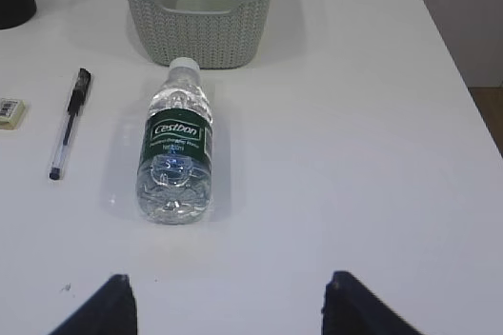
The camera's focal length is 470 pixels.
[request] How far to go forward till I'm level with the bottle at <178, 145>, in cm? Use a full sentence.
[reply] Ignoring sideways offset, the bottle at <178, 145> is ahead of the fingertips along the tool axis by 25.4 centimeters.
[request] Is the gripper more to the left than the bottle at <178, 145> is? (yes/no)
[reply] No
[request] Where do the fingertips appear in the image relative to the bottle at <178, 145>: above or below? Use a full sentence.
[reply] In the image, the fingertips are below the bottle at <178, 145>.
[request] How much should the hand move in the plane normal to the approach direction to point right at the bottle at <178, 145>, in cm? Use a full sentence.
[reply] The in-plane displacement from the gripper axis to the bottle at <178, 145> amounts to 3.5 centimeters to the left and 4.9 centimeters down.
